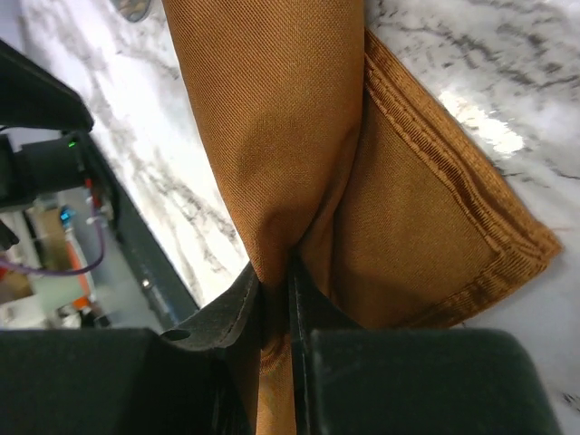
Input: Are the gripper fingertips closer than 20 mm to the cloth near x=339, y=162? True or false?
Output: false
